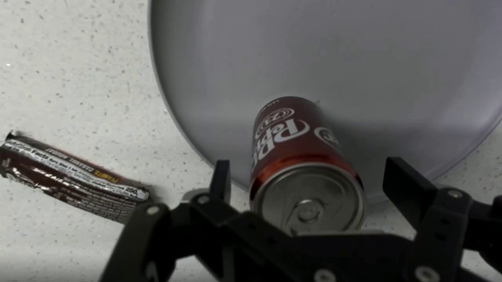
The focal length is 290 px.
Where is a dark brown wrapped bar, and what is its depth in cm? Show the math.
Location: (71, 176)
Opposite edges: (64, 202), (82, 159)
Apparent span = sqrt((82 - 64)**2 + (202 - 159)**2) = 47 px
Real span ~ 3.6 cm
Distance from the camera = focal length * real span / apparent span = 290 * 3.6 / 47 = 22.2 cm
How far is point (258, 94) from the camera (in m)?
0.222
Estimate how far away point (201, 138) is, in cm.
22.7
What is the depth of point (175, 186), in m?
0.253
